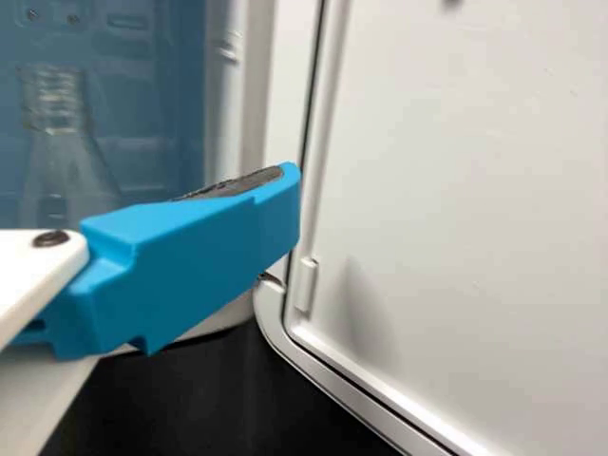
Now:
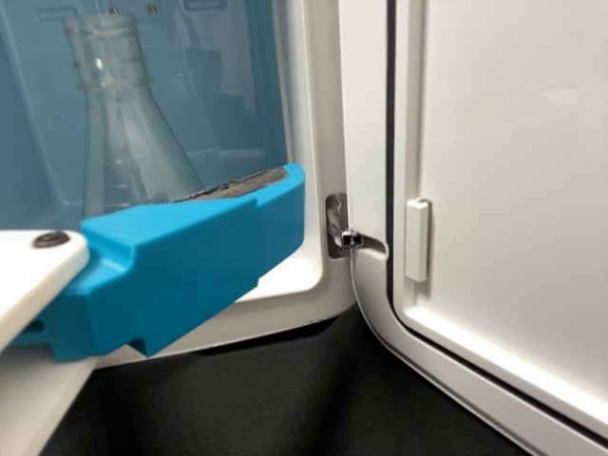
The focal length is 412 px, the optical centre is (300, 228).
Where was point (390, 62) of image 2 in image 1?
[299, 169]
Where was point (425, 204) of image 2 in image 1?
[313, 263]
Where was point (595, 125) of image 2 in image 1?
[406, 249]
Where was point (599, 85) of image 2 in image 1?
[410, 229]
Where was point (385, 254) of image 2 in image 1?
[282, 288]
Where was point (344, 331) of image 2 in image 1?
[244, 337]
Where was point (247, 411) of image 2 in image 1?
[172, 404]
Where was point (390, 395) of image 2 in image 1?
[278, 387]
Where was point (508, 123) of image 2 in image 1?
[365, 232]
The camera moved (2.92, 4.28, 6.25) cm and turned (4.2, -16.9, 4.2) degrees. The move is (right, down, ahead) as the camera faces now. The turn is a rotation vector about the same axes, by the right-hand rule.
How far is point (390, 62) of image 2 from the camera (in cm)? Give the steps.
Match in image 1: (299, 169)
Lens distortion: small
With the camera's turn undone = (299, 169) rotated by (-4.2, 16.9, -4.2) degrees = (420, 194)
Parallax in y = 194 - 62 = 132 px
Pixels from centre = 194 - 228 = -34 px
Depth = (focal length * move down - pixels from centre * move ahead) / parallax = (412 * 4.28 - (-34) * 6.25) / 132 = (1763.36 - (-212.5)) / 132 = 1975.86 / 132 = 15.0 cm
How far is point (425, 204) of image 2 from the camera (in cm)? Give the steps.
Match in image 1: (313, 263)
Lens distortion: small
With the camera's turn undone = (313, 263) rotated by (-4.2, 16.9, -4.2) degrees = (444, 291)
Parallax in y = 291 - 204 = 87 px
Pixels from centre = 291 - 228 = 63 px
Depth = (focal length * move down - pixels from centre * move ahead) / parallax = (412 * 4.28 - 63 * 6.25) / 87 = (1763.36 - 393.75) / 87 = 1369.61 / 87 = 15.7 cm
